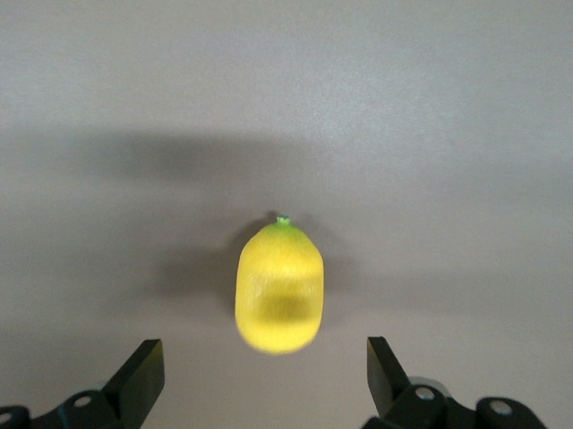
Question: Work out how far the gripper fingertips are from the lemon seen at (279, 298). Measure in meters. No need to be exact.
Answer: The fingertips are 0.04 meters from the lemon seen at (279, 298).

